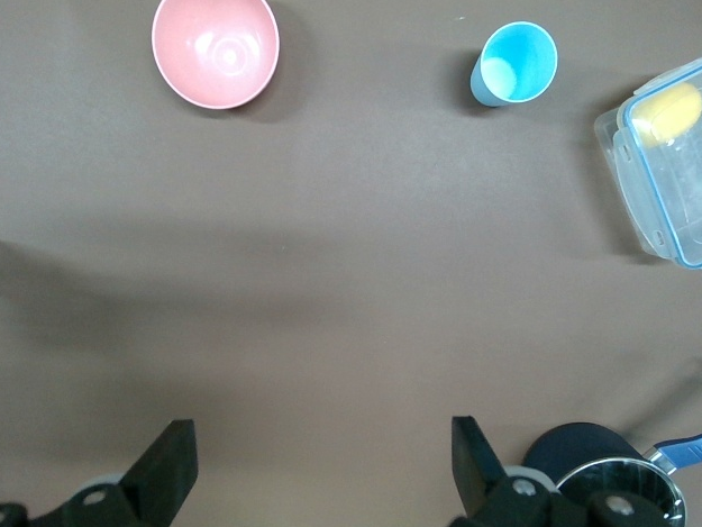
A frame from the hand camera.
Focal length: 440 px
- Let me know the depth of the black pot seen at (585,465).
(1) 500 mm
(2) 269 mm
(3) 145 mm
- 1
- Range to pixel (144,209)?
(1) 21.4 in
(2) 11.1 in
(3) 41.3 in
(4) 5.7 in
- 1
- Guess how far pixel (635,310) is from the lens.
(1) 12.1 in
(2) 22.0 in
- 2
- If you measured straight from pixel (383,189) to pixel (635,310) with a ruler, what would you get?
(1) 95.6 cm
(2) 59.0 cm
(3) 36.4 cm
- 3
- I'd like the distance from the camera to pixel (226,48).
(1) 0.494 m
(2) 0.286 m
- 1
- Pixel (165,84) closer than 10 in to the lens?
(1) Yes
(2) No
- 2
